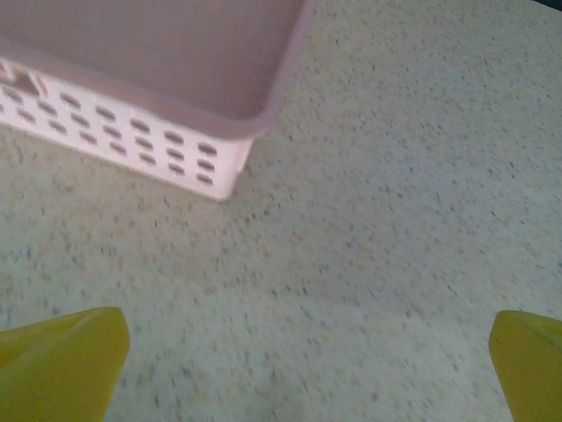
[request] Describe the move, relative to the hand, that would put the fingertips at the basket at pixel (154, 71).
[1] right by 100 mm, up by 36 mm, forward by 178 mm
[2] right by 100 mm, down by 36 mm, forward by 178 mm
[3] left by 100 mm, down by 36 mm, forward by 178 mm
[4] left by 100 mm, up by 36 mm, forward by 178 mm
[reply] [4]
